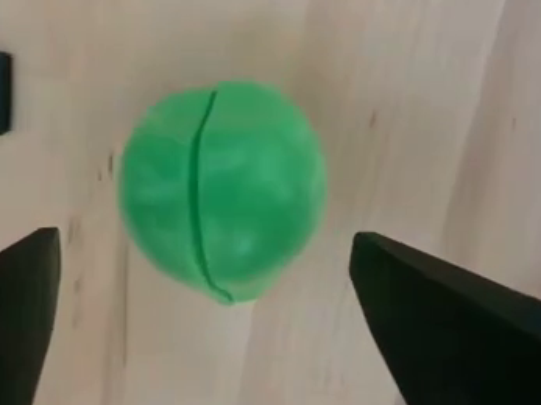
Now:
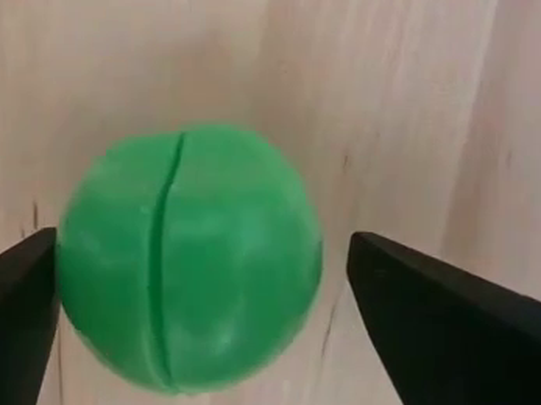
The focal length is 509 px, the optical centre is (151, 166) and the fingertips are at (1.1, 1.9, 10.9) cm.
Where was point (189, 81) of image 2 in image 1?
[243, 54]
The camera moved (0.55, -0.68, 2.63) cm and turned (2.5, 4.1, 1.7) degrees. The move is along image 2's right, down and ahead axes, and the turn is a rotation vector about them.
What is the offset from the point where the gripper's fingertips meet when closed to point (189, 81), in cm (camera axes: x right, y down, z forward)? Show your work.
Same point in image 1: (243, 54)
Lens distortion: small
With the camera's turn undone = (243, 54) rotated by (-2.5, -4.1, -1.7) degrees = (202, 76)
Parallax in x = 202 - 189 = 13 px
Pixels from centre = 202 - 151 = 51 px
Depth = (focal length * move right - pixels from centre * move ahead) / parallax = (509 * 0.55 - 51 * 2.63) / 13 = (279.95 - 134.13) / 13 = 145.82 / 13 = 11.2 cm
Right of the camera = (x - centre x) * depth / focal length = (189 - 151) * 11.2 / 509 = 0.8 cm
Down from the camera = (y - centre y) * depth / focal length = (81 - 166) * 11.2 / 509 = -1.9 cm
Offset = (right, down, depth) - fingertips = (0.8, -1.9, 11.2) - (1.1, 1.9, 10.9) = (-0.3, -3.8, 0.3) cm
Would the fingertips close on that exact spot? no
